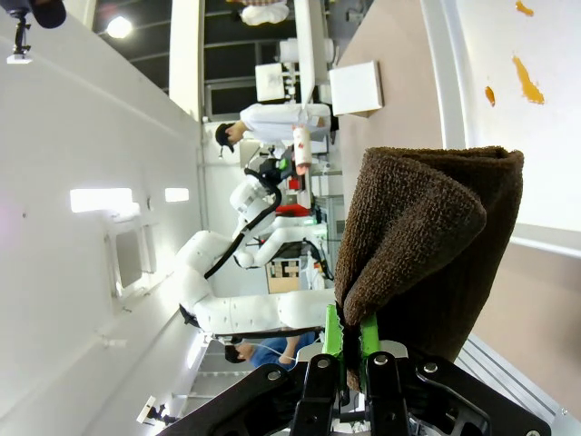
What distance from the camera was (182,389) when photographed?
3.806 meters

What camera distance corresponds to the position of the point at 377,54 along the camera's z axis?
2.055ft

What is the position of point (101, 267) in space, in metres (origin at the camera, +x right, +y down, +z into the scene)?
(-1.560, 0.333, 2.501)

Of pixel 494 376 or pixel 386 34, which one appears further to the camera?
pixel 386 34

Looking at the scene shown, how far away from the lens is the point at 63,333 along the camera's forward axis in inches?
72.60

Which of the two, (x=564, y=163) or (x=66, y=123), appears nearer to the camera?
(x=564, y=163)

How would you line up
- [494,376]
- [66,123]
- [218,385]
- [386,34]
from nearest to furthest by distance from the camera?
[494,376], [386,34], [66,123], [218,385]

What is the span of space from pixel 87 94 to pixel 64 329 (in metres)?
1.872

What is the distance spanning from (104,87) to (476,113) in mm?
3167

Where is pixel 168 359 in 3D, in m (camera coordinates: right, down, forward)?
(-1.437, 1.608, 3.684)

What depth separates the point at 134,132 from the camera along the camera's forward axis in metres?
3.280

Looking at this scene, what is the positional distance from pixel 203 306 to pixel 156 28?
574.6 cm

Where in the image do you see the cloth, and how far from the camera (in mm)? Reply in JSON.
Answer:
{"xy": [427, 246], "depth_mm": 101}

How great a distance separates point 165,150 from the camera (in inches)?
166.07

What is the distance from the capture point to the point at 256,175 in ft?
3.549

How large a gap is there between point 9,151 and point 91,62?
52.01 inches

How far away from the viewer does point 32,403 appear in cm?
134.2

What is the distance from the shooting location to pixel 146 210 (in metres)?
3.546
